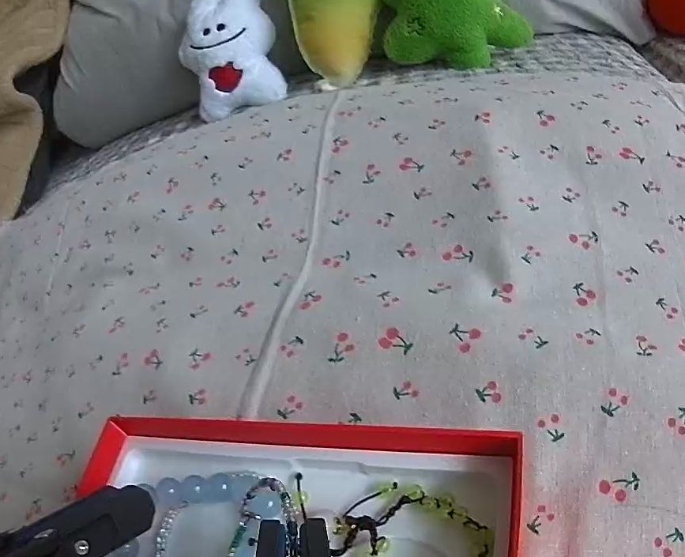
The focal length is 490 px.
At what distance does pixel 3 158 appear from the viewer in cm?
66.4

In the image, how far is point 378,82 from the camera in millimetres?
516

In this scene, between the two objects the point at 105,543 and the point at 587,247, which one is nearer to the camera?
the point at 105,543

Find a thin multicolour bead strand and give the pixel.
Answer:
(244, 522)

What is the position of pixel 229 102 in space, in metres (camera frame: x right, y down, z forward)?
(-0.126, -0.216, 0.546)

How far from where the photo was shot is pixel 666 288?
230 millimetres

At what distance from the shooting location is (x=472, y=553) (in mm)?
134

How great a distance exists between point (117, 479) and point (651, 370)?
0.250m

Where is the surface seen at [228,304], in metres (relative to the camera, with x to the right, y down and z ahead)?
(-0.073, 0.016, 0.309)

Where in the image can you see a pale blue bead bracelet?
(205, 488)

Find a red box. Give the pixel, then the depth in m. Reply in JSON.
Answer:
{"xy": [513, 477], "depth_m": 0.141}

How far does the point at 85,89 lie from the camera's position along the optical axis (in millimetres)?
653

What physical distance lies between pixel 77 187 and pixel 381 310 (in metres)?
0.405

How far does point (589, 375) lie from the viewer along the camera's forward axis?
7.78 inches

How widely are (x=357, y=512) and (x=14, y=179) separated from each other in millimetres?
778

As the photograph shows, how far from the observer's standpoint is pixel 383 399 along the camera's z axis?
224 millimetres

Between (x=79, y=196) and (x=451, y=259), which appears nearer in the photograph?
(x=451, y=259)

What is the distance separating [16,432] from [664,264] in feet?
1.501

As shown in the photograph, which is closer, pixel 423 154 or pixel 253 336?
pixel 253 336

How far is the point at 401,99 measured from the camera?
381mm
